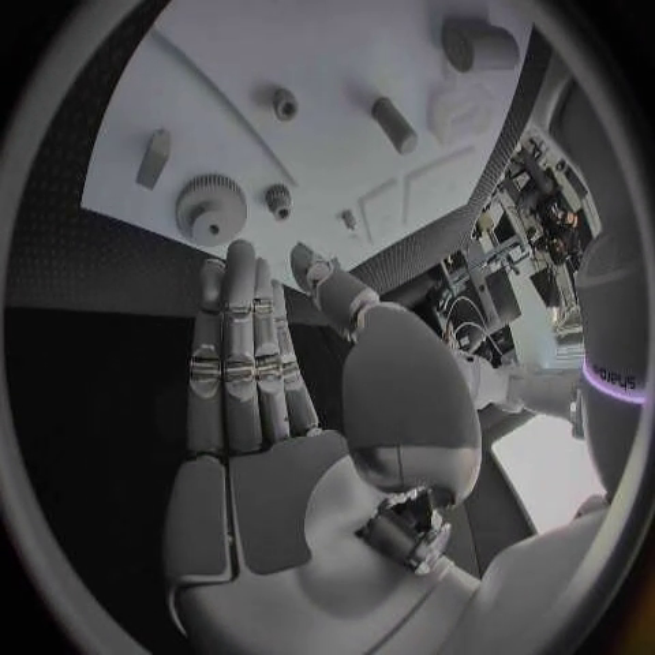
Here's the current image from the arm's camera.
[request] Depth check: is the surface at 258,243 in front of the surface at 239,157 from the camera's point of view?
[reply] Nope
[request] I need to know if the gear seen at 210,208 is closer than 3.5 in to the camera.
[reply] Nope
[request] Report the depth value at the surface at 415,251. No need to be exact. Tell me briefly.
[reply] Close to 17 in.
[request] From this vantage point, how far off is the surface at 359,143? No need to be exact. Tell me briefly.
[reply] 5 in, roughly.
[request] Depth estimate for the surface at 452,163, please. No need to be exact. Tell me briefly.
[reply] Roughly 7 in.
